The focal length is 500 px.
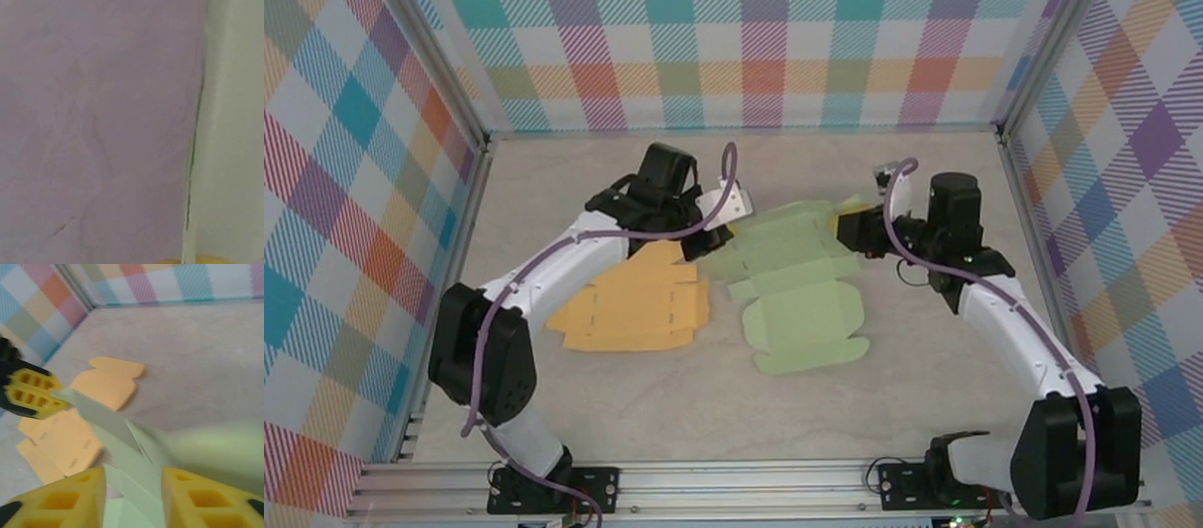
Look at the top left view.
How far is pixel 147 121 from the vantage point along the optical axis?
0.951 feet

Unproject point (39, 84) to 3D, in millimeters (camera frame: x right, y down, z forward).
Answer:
(-58, -31, 321)

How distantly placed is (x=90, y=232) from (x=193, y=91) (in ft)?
0.33

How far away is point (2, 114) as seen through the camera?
326 mm

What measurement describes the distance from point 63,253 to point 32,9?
0.16 m

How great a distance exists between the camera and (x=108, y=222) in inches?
11.16

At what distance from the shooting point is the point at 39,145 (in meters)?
0.31

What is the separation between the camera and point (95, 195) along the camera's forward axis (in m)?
0.29

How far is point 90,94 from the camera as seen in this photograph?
30.7cm

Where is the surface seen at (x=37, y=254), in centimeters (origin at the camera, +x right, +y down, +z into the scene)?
(-5.3, 6.9, 29.3)

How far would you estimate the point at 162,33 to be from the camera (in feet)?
0.99

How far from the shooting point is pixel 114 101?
0.30 meters

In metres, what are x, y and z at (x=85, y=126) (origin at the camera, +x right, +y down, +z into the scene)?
(-0.027, -0.003, 0.303)

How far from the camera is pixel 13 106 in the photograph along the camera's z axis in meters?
0.32

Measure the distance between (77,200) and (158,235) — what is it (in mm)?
53

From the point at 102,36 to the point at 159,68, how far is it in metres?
0.05
